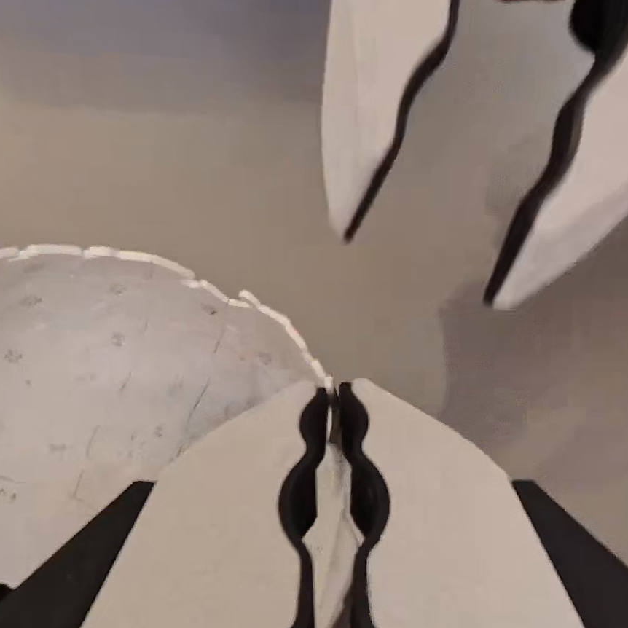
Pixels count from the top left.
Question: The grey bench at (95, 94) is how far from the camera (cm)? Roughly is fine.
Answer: 32 centimeters.

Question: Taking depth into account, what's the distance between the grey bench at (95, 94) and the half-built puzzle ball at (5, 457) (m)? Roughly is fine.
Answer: 0.22 meters.

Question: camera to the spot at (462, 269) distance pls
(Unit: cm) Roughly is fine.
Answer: 26 centimeters.

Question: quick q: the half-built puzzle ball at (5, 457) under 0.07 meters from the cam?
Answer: No.

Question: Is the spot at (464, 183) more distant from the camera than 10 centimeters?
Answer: Yes.

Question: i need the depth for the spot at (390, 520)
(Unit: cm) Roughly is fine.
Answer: 8 centimeters.

